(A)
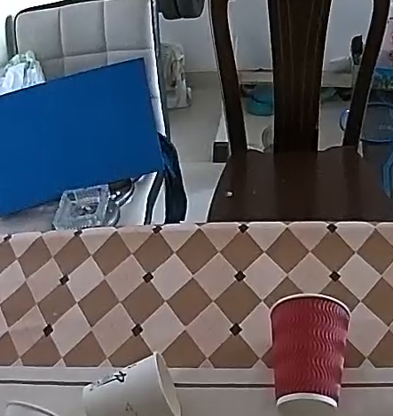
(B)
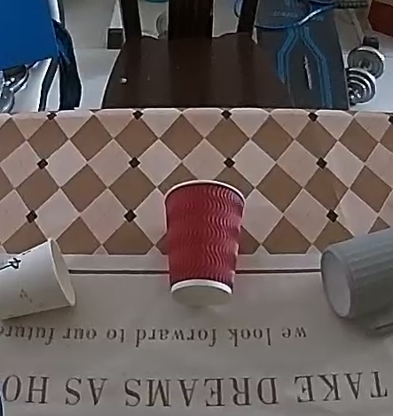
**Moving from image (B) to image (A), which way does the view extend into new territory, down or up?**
up

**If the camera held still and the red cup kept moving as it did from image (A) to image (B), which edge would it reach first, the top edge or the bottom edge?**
the top edge

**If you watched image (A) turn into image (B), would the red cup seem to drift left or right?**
left

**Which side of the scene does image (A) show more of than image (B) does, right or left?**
left

